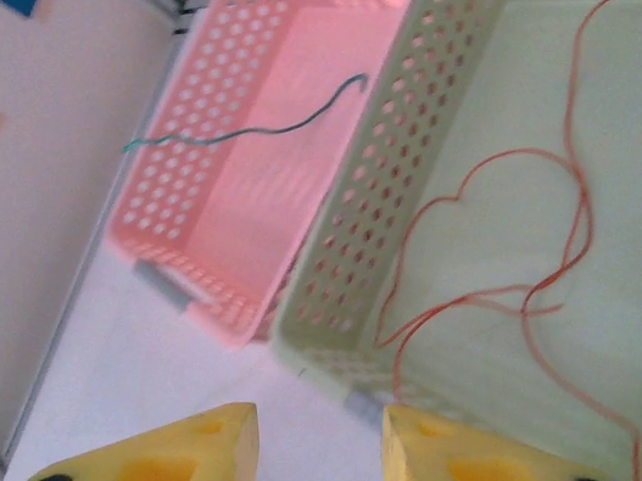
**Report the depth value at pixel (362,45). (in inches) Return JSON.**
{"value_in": 15.9}

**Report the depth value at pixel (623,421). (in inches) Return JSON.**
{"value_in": 9.2}

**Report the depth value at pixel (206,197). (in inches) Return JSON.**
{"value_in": 18.2}

